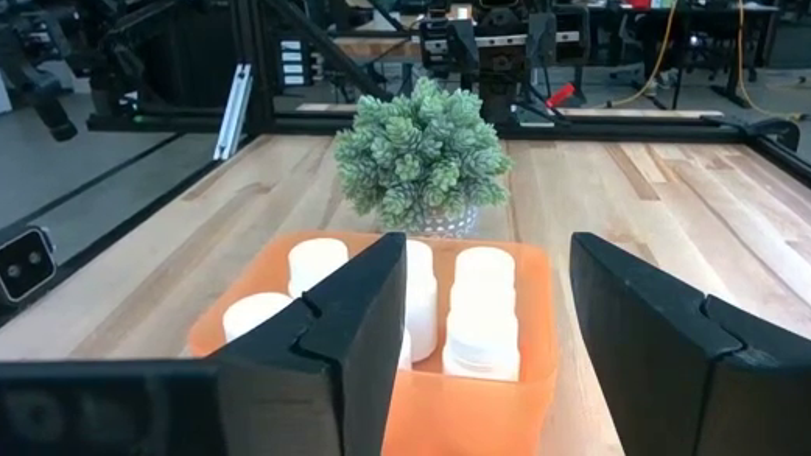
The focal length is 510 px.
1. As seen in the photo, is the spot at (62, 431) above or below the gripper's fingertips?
below
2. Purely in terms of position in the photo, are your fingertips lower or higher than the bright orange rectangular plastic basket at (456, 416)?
higher
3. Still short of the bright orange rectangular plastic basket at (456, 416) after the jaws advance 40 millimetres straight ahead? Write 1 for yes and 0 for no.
1
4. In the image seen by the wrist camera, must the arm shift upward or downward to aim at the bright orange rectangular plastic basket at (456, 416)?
down
